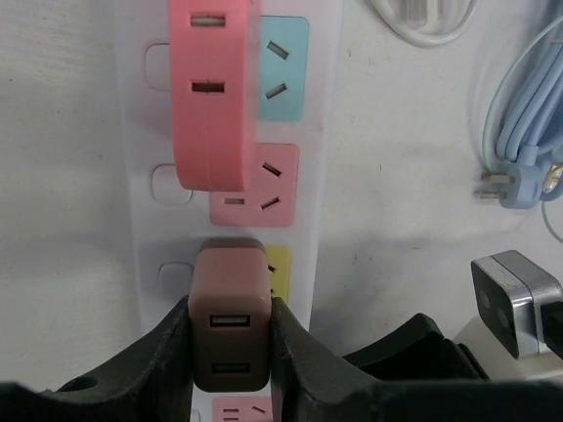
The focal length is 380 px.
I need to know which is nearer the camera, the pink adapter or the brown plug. Looking at the pink adapter and the brown plug, the camera sits closer to the pink adapter.
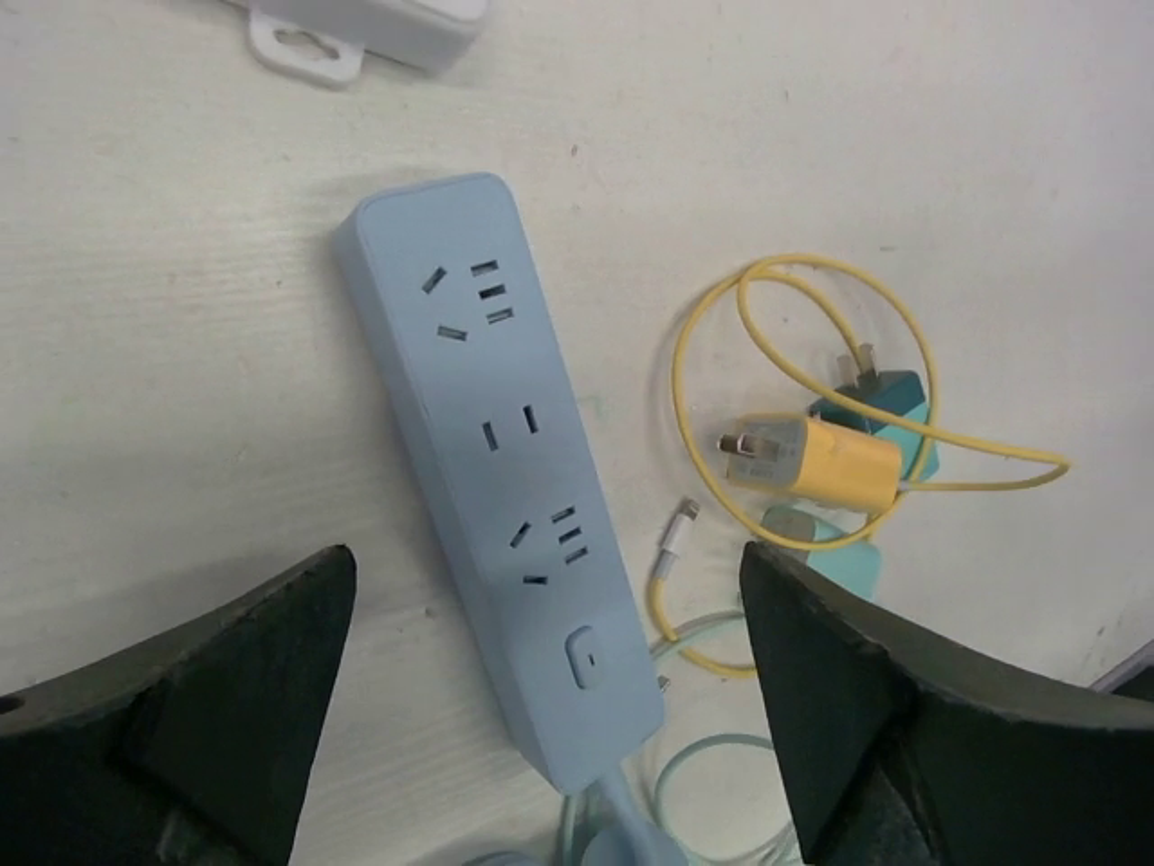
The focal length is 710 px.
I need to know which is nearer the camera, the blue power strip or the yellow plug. Looking at the blue power strip and the yellow plug, the camera sits closer to the blue power strip.
